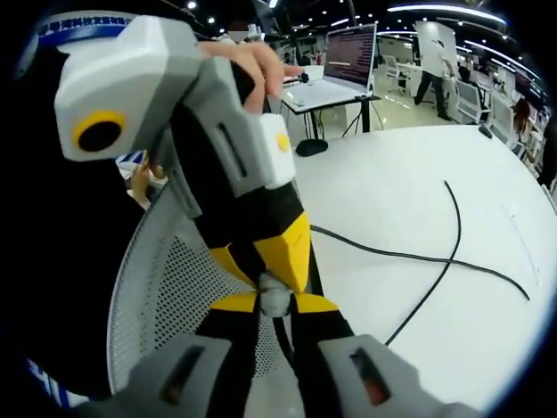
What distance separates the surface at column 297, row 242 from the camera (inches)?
3.4
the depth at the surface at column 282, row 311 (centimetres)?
9.8
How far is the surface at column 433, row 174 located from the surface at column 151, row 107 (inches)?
22.1
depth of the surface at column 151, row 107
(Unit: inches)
2.3
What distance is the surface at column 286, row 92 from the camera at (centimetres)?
62.7
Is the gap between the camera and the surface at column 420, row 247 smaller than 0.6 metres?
Yep.
